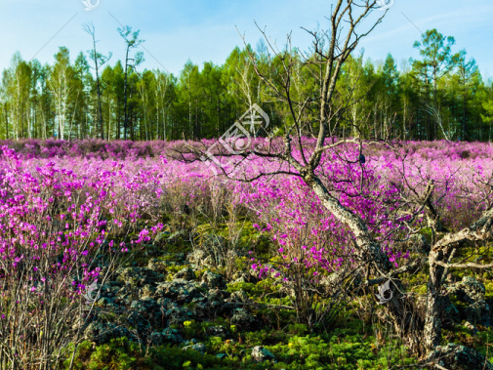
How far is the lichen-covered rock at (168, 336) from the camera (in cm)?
413.3
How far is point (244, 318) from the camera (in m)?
4.641
